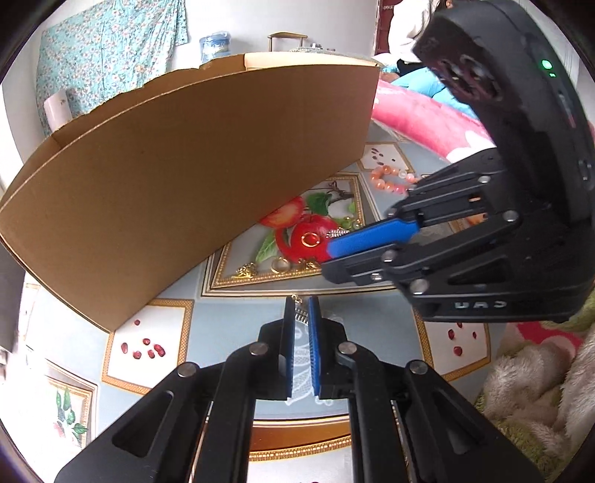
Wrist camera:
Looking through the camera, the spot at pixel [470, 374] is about 10.2 centimetres away.
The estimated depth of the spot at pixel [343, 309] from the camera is 13.6 centimetres.
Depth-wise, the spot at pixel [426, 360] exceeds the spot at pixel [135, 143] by 4.1 centimetres.
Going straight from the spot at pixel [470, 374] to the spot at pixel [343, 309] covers 10.4 centimetres.
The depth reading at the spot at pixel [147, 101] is 6.3 centimetres.
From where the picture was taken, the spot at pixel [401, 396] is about 6.2 centimetres away.
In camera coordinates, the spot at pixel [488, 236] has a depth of 6.7 centimetres.
